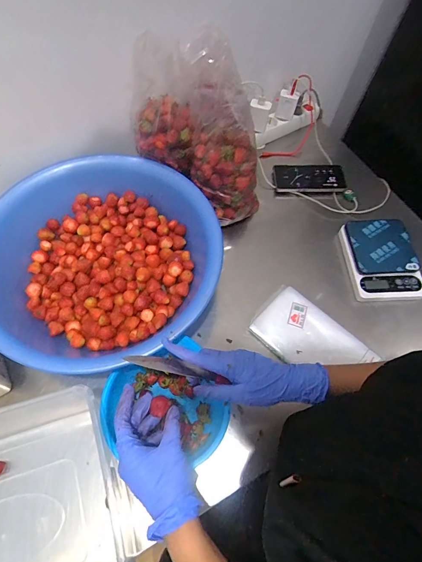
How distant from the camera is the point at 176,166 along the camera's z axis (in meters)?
0.645

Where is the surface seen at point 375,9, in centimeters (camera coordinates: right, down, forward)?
(25.5, -42.3, 51.8)

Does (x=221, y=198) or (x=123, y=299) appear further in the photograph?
(x=221, y=198)

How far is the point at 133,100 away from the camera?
0.609m

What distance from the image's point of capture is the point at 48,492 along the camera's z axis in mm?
484

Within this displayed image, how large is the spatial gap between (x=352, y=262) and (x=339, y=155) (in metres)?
0.322

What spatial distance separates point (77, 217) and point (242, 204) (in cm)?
32.8

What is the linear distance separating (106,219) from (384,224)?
584 millimetres

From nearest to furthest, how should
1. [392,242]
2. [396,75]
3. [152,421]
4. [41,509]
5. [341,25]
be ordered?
[152,421]
[41,509]
[341,25]
[392,242]
[396,75]

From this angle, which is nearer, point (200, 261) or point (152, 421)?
point (152, 421)

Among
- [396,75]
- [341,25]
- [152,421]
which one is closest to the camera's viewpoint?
[152,421]

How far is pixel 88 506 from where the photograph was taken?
0.480 m

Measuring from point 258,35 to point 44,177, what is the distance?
489 mm

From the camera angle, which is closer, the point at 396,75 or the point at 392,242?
the point at 392,242

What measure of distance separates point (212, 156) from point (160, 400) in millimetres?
428

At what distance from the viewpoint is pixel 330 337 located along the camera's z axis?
60.2 cm

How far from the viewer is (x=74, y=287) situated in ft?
1.978

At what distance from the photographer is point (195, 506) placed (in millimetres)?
315

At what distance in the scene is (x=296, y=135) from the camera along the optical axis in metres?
0.846

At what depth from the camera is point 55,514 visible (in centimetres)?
47.3

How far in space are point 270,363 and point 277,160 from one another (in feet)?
1.921

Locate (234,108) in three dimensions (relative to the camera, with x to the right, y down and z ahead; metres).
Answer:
(0.039, -0.283, 0.542)

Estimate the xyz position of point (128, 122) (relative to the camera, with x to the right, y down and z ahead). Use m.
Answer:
(-0.158, -0.305, 0.631)
